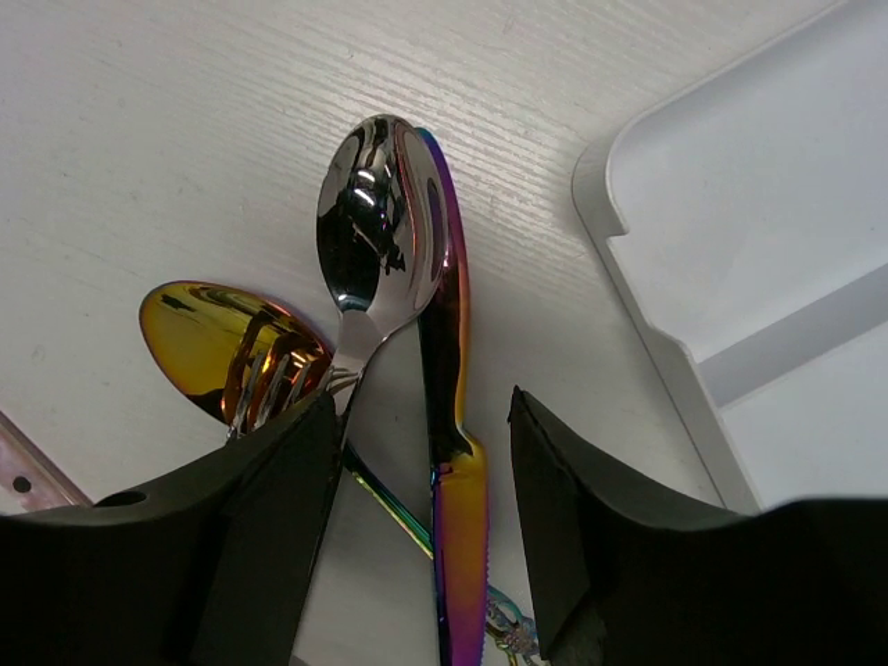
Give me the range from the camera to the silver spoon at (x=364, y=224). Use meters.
0.144 m

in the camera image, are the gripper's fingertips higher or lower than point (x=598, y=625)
higher

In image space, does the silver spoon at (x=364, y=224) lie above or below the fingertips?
above

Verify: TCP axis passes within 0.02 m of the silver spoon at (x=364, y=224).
no

